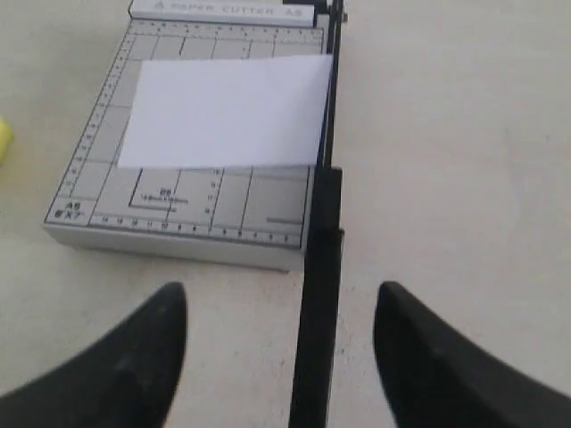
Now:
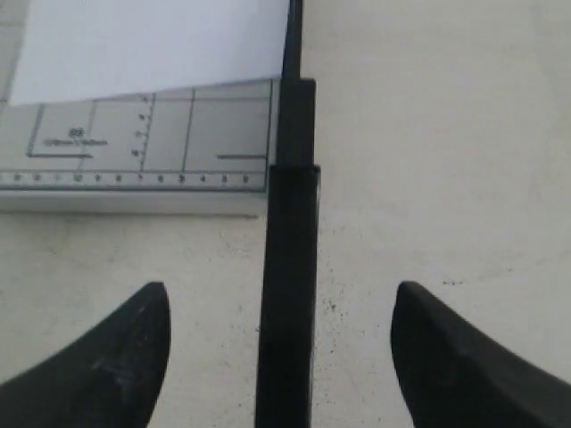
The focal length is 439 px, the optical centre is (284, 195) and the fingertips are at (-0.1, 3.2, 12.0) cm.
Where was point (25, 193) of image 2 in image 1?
[125, 233]
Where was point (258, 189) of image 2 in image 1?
[295, 246]
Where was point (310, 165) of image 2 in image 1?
[336, 229]
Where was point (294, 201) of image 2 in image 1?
[326, 250]
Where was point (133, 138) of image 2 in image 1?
[206, 200]
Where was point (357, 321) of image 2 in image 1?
[360, 364]
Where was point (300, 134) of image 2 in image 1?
[330, 205]
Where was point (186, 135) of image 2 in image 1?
[245, 202]
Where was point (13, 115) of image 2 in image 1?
[120, 175]
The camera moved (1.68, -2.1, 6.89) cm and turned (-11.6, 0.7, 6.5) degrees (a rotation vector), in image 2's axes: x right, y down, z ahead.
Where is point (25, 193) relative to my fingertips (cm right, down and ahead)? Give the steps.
Same point in image 1: (125, 233)
Lens distortion: small
Corrected for the turn = (125, 233) rotated by (11.6, -0.7, -6.5) degrees = (119, 162)
Disparity in x = 119 − 25 = 94 px
Pixels from centre = 119 − 284 = -165 px
Depth = (focal length × move right − pixels from centre × move ahead) ÷ disparity = (439 × 1.68 − (-165) × 6.89) ÷ 94 = (737.52 − (-1136.85)) ÷ 94 = 1874.37 ÷ 94 = 19.9 cm
Right of the camera = (x − centre x) × depth ÷ focal length = (25 − 284) × 19.9 ÷ 439 = -11.7 cm
Down from the camera = (y − centre y) × depth ÷ focal length = (193 − 195) × 19.9 ÷ 439 = -0.1 cm
From the fingertips = (right, down, depth) − fingertips = (-11.7, -0.1, 19.9) − (-0.1, 3.2, 12.0) = (-11.6, -3.3, 7.9) cm
Is that point where the fingertips would close? no
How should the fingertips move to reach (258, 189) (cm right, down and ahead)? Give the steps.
Same point in image 1: (295, 246)
Lens distortion: small
Corrected for the turn = (295, 246) rotated by (11.6, -0.7, -6.5) degrees = (290, 156)
Disparity in y = 156 − 189 = -33 px
Pixels from centre = 156 − 195 = -39 px
Depth = (focal length × move down − pixels from centre × move ahead) ÷ disparity = (439 × (-2.1) − (-39) × 6.89) ÷ (-33) = (-921.9 − (-268.71)) ÷ (-33) = -653.19 ÷ (-33) = 19.8 cm
Right of the camera = (x − centre x) × depth ÷ focal length = (258 − 284) × 19.8 ÷ 439 = -1.2 cm
Down from the camera = (y − centre y) × depth ÷ focal length = (189 − 195) × 19.8 ÷ 439 = -0.3 cm
From the fingertips = (right, down, depth) − fingertips = (-1.2, -0.3, 19.8) − (-0.1, 3.2, 12.0) = (-1.1, -3.5, 7.8) cm
Is that point where the fingertips would close? no
